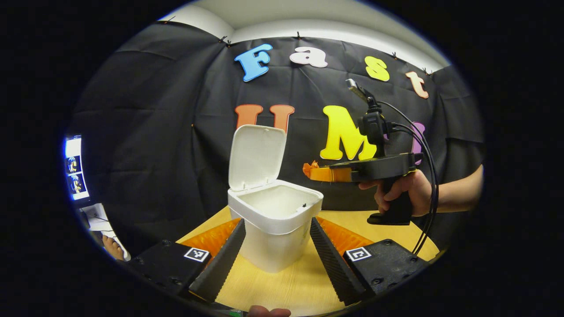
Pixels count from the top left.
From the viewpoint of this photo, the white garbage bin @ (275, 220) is 9.1 inches away.
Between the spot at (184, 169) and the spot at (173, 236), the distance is 19.8 inches.
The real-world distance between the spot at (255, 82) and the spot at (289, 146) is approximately 18.4 inches.
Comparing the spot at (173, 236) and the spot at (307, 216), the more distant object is the spot at (173, 236).
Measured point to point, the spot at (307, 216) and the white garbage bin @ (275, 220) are 3.4 inches apart.
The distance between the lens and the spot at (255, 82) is 26.6 inches.
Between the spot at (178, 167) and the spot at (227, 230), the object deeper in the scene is the spot at (178, 167).
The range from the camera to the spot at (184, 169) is 26.5 inches.
